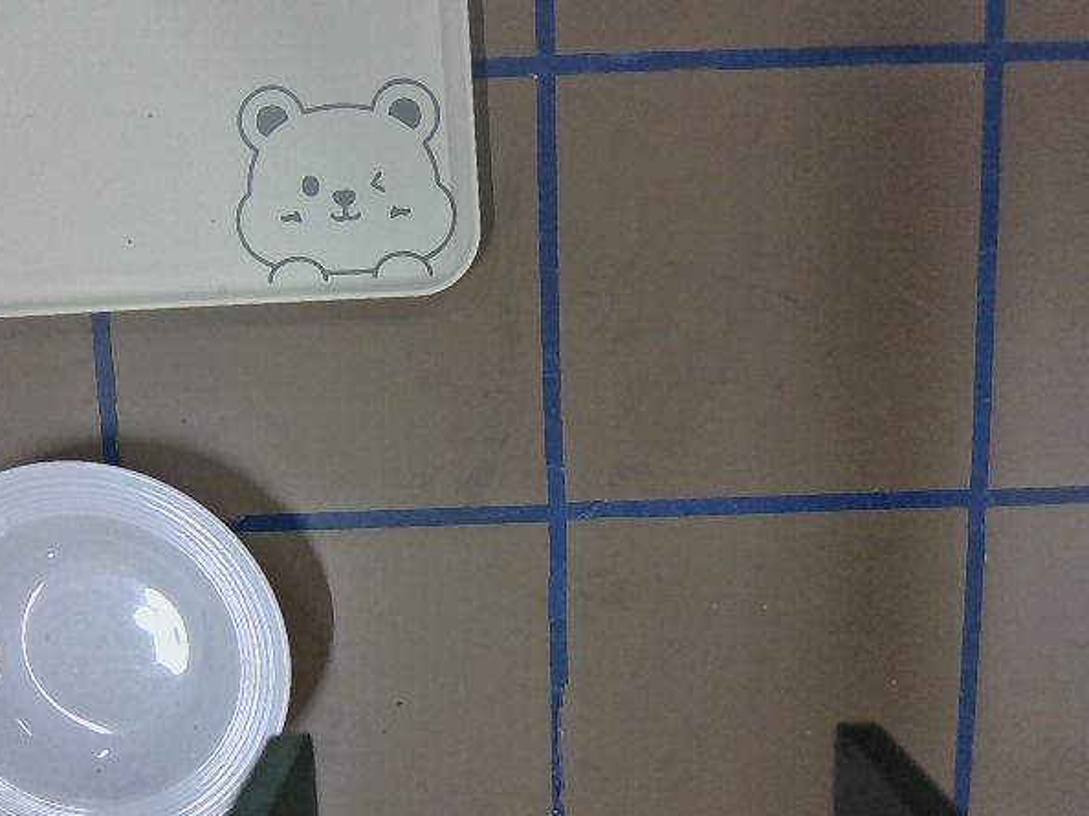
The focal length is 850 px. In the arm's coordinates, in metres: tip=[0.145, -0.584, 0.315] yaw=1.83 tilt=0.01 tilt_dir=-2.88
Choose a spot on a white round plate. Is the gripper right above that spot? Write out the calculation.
White round plate: pixel (105, 659)
Where the gripper would land: (530, 500)
Error right in the image ≈ -0.240 m
Error up in the image ≈ -0.086 m
Image right, in the arm's axes = (cos(yaw), sin(yaw)) = (cos(1.83), sin(1.83)) = (-0.256, 0.967)
Image up, in the arm's axes = (-sin(yaw), cos(yaw)) = (-0.967, -0.256)
Move = error right × image right + error up × image up = -0.240 × (-0.256, 0.967) + (-0.086) × (-0.967, -0.256) = (0.145, -0.210) m
Target = tip + move = (0.145, -0.584) + (0.145, -0.210) = (0.290, -0.794) m
Length of the move = √(0.145² + (-0.210)²) = 0.255 m
Lined up (within 0.02 m)? 0.255 ≥ 0.02, so no
